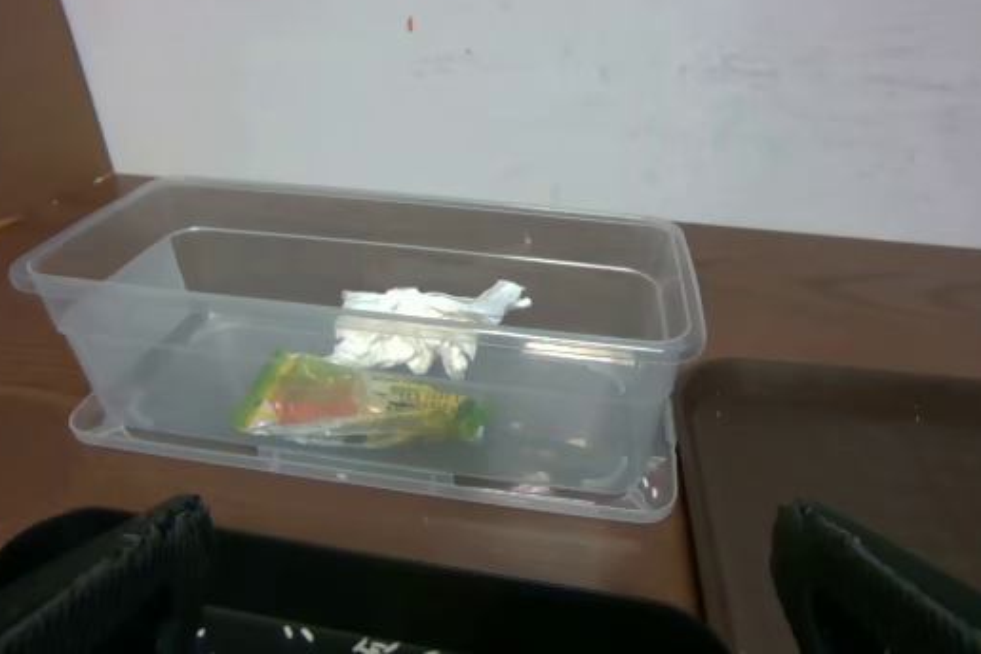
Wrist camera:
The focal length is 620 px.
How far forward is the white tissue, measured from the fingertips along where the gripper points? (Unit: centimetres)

16.7

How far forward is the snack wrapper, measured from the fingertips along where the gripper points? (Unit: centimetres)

18.2

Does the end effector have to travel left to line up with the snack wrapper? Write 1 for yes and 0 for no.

1

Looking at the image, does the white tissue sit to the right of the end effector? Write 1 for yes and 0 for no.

0

